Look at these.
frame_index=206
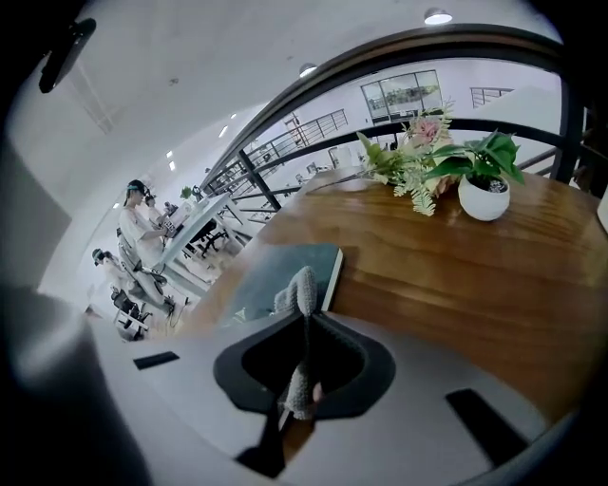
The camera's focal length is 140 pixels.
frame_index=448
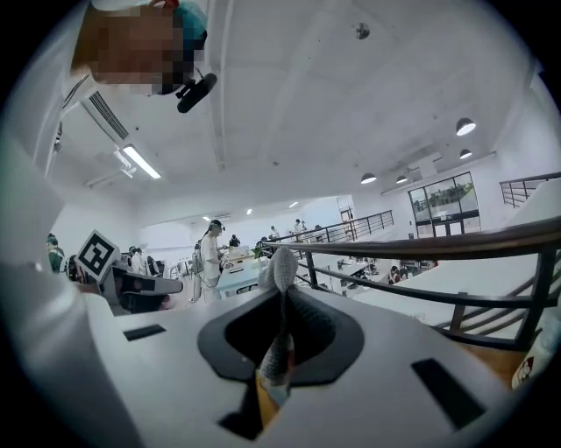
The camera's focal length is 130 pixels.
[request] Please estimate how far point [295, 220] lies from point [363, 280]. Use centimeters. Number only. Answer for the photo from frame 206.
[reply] 18
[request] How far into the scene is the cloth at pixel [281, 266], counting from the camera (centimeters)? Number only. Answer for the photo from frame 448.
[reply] 11
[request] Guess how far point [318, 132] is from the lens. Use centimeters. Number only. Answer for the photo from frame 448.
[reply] 292
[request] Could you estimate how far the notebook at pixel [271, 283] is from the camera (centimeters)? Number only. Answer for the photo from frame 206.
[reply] 17
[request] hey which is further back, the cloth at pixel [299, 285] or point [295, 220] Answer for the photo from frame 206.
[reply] point [295, 220]
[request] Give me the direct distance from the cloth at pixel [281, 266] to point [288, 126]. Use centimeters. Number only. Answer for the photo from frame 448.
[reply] 336
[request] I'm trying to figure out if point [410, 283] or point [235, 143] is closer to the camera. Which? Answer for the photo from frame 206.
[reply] point [410, 283]
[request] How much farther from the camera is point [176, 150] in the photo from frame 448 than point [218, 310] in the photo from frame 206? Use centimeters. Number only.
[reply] 204
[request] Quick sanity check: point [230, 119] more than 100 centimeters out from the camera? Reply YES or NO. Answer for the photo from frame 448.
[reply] YES
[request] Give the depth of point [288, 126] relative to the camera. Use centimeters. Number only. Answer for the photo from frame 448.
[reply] 262
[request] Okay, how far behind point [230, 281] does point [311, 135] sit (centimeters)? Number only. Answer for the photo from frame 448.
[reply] 167
